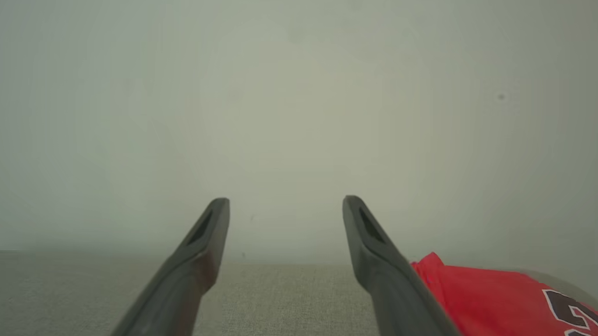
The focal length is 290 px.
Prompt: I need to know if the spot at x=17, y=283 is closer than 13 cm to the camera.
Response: no

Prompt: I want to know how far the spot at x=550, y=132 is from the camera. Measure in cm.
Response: 38 cm

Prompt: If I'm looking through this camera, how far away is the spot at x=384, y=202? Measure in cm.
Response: 46 cm

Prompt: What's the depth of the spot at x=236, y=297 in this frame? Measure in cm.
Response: 29 cm

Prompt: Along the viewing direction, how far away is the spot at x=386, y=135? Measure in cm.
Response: 42 cm

